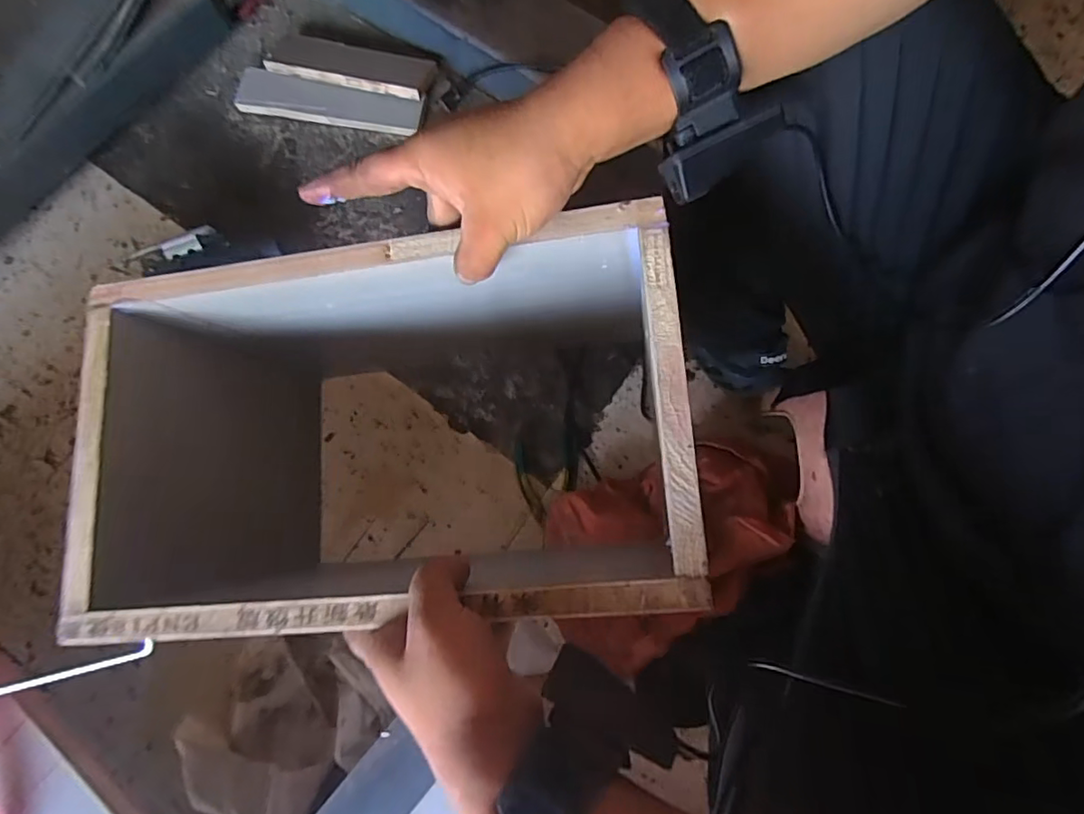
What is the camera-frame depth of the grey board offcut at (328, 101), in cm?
86.6
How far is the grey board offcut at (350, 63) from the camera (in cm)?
86.9
